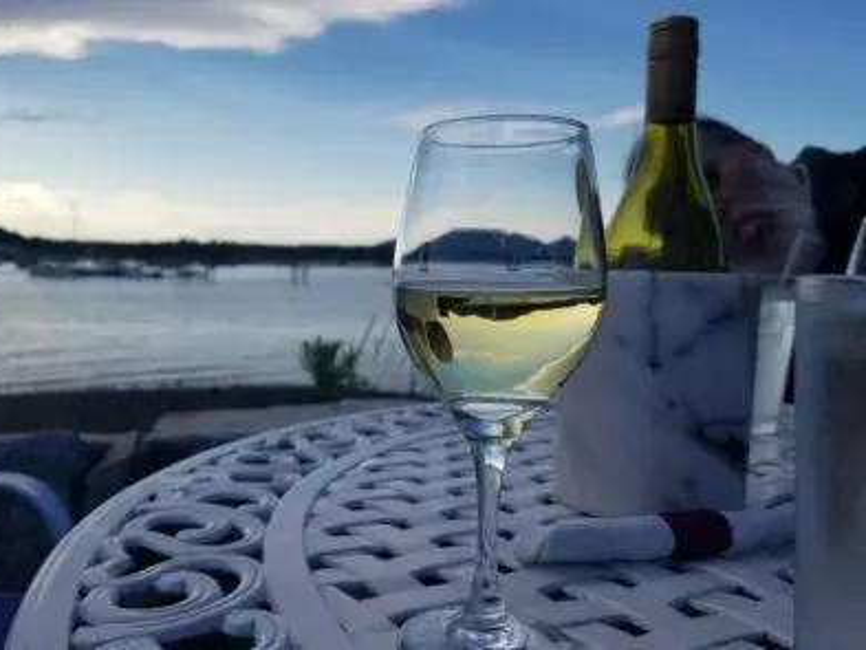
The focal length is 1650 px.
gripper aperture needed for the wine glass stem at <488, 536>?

about 0.9 cm

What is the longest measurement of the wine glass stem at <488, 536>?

about 8.2 cm

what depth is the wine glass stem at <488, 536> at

about 71.3 cm

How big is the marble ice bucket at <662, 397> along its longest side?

about 13.8 cm

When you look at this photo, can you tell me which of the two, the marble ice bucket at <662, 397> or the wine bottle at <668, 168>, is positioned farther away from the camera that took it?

the wine bottle

